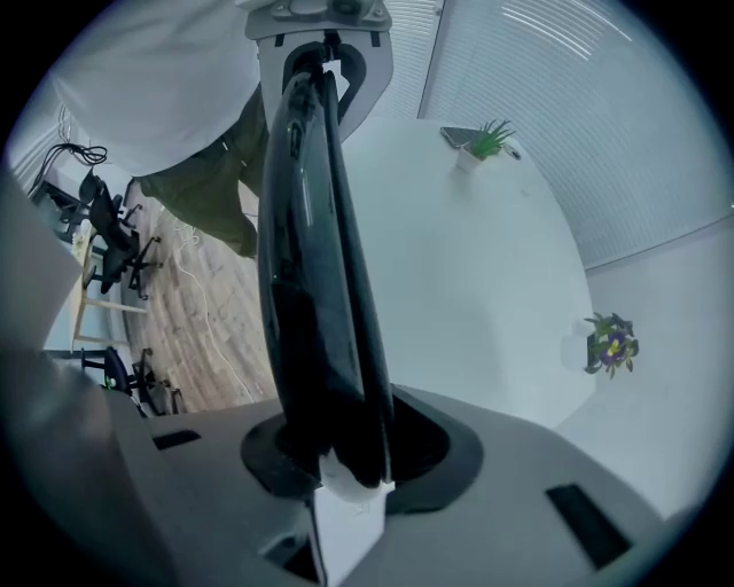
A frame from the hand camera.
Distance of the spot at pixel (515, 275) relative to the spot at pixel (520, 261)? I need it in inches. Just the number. 1.2
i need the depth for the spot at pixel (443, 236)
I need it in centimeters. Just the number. 24.0
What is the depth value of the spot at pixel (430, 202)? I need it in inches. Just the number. 9.8
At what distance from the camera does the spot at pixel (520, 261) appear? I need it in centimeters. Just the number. 23.4
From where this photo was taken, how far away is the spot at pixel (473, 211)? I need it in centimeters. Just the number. 24.7
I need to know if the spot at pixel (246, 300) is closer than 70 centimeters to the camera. No.
